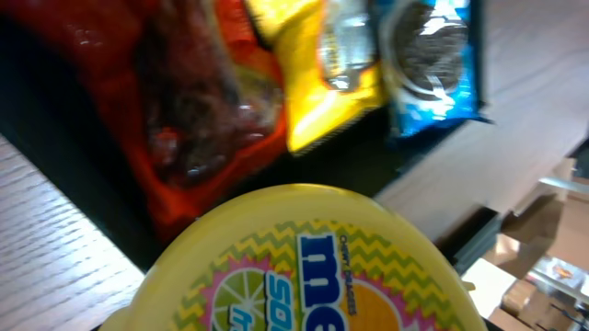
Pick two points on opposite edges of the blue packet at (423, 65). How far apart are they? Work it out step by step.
True span ≈ 4.2 cm
Opposite edges: (382, 69), (473, 61)
Span in the image = √((473 − 382)² + (69 − 61)²) = 91 px
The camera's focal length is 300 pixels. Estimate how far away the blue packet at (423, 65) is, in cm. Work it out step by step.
Distance = focal length × true span / span in the image = 300 × 4.2 / 91 = 13.8 cm
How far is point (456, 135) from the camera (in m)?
0.318
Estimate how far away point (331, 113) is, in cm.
15.3
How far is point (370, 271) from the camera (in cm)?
6.6
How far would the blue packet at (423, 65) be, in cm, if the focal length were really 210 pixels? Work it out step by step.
Distance = focal length × true span / span in the image = 210 × 4.2 / 91 = 9.7 cm
